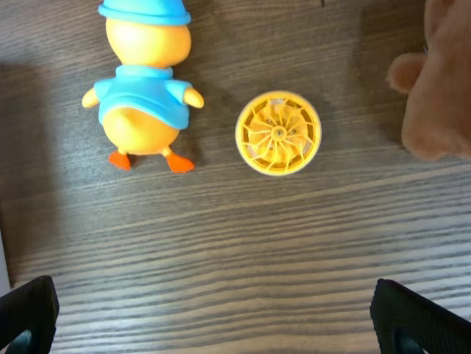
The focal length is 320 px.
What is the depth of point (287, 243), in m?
0.23
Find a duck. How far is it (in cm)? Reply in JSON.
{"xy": [144, 99], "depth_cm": 18.4}
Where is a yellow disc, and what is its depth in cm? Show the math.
Location: (280, 128)
Endpoints: (235, 133), (321, 133)
Apparent size = 321 − 235 = 86 px
True size ≈ 5.2 cm
Depth = focal length × true size ÷ apparent size = 320 × 5.2 ÷ 86 = 19.3 cm
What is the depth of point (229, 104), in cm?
22.1
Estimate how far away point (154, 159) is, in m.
0.23
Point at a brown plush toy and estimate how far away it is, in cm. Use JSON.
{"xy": [467, 82], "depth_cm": 14.6}
